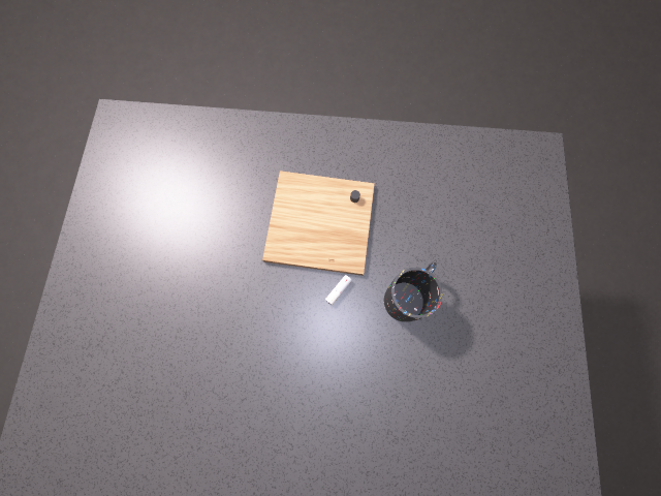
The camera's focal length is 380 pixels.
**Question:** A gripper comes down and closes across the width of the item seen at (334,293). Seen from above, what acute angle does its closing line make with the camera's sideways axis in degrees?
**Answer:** 37

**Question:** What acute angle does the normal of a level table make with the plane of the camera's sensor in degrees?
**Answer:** 74

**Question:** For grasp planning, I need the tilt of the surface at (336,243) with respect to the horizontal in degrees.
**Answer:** 0

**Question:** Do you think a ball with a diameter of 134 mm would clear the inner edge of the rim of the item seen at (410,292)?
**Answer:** no

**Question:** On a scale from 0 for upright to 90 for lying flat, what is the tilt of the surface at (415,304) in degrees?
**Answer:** 89

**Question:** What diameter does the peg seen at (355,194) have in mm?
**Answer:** 20

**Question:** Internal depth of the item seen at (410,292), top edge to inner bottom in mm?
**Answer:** 107

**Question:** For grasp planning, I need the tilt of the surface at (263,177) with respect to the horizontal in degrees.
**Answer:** 0

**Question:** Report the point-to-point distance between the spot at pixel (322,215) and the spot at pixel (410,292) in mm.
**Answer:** 244

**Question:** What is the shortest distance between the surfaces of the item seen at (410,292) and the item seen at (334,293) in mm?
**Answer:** 72

